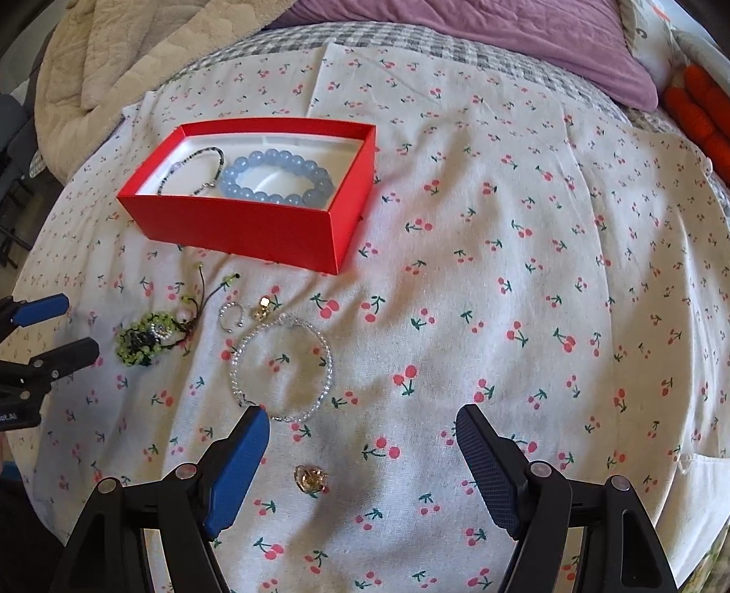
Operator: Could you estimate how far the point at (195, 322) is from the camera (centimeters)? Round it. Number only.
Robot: 18
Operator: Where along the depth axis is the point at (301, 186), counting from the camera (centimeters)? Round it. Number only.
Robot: 18
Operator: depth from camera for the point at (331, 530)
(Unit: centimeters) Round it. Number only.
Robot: 12
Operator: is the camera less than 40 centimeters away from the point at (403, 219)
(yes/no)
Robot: yes
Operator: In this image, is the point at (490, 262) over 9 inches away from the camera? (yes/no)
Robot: no
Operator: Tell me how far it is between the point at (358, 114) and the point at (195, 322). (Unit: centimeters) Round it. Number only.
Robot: 24
